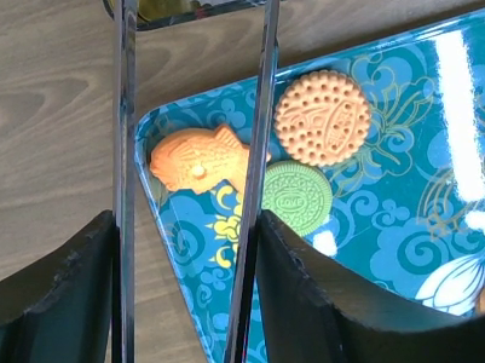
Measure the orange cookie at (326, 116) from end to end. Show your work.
Actual span ≈ 4.6 cm
Endpoints: (279, 140), (364, 98)
Span in pixels = √((364 - 279)² + (140 - 98)²) = 95 px
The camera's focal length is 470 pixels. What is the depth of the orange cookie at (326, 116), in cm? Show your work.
Distance from the camera = focal length × actual span / span in pixels = 470 × 4.6 / 95 = 22.8 cm
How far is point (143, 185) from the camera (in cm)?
26.2
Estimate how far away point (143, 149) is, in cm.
25.7
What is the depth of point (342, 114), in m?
0.236
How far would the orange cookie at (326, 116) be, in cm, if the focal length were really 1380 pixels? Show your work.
Distance from the camera = focal length × actual span / span in pixels = 1380 × 4.6 / 95 = 66.8 cm
